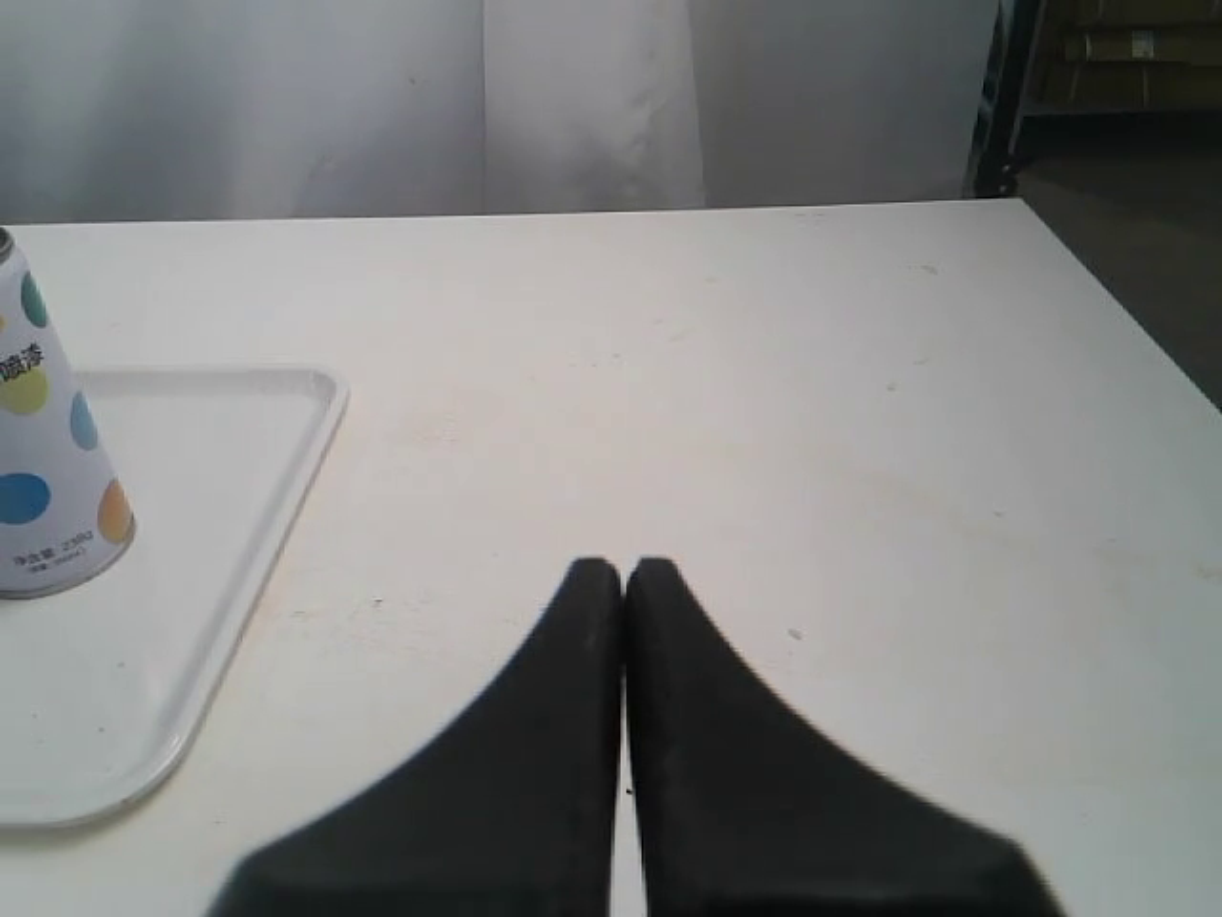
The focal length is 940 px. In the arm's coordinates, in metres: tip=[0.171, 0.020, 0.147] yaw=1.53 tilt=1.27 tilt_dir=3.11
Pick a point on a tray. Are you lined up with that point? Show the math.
Tray: pixel (111, 663)
Spot straight below the gripper: below the image
Gap right in the image ≈ -0.182 m
Gap up in the image ≈ 0.144 m
Image right, in the arm's axes = (cos(yaw), sin(yaw)) = (cos(1.53), sin(1.53)) = (0.041, 0.999)
Image up, in the arm's axes = (-sin(yaw), cos(yaw)) = (-0.999, 0.041)
Move = gap right × image right + gap up × image up = -0.182 × (0.041, 0.999) + 0.144 × (-0.999, 0.041) = (-0.151, -0.176) m
Goal = tip + move = (0.171, 0.020) + (-0.151, -0.176) = (0.020, -0.156) m
Distance to move = √((-0.151)² + (-0.176)²) = 0.232 m
Lined up (within 0.02 m)? 0.232 ≥ 0.02, so no
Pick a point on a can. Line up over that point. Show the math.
Can: pixel (65, 514)
Spot straight below the gripper: below the image
Gap right in the image ≈ -0.209 m
Gap up in the image ≈ 0.190 m
Image right, in the arm's axes = (cos(yaw), sin(yaw)) = (cos(1.53), sin(1.53)) = (0.041, 0.999)
Image up, in the arm's axes = (-sin(yaw), cos(yaw)) = (-0.999, 0.041)
Move = gap right × image right + gap up × image up = -0.209 × (0.041, 0.999) + 0.190 × (-0.999, 0.041) = (-0.198, -0.201) m
Goal = tip + move = (0.171, 0.020) + (-0.198, -0.201) = (-0.027, -0.181) m
Distance to move = √((-0.198)² + (-0.201)²) = 0.282 m
Lined up to begin with (within 0.02 m)? 0.282 ≥ 0.02, so no
